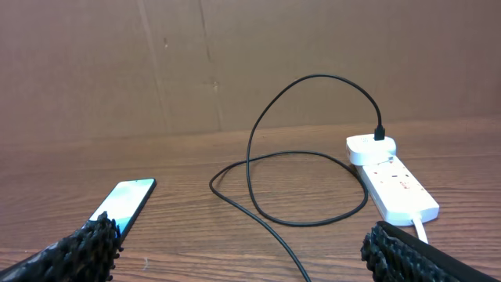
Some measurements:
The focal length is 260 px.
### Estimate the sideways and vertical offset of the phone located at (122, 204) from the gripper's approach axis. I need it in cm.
21 to the left, 20 down

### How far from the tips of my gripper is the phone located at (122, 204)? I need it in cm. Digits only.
38

